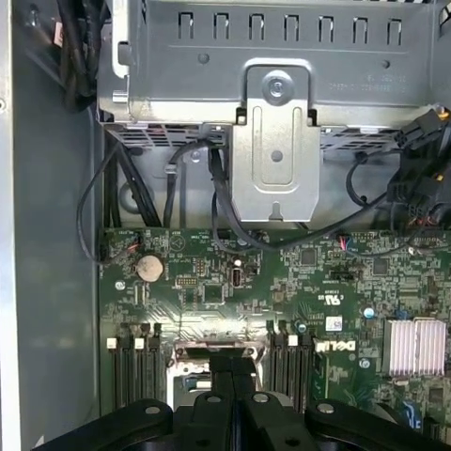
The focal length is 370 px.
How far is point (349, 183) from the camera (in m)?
0.280
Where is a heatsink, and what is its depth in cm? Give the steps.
Location: (413, 343)
Opposite edges: (383, 348), (445, 348)
Apparent size = 445 - 383 = 62 px
Actual size ≈ 4.9 cm
Distance = focal length · actual size / apparent size = 370 · 4.9 / 62 = 29.2 cm
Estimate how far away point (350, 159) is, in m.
0.307
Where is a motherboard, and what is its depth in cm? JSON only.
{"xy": [372, 334], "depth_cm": 29.9}
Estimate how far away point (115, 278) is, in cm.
29.0
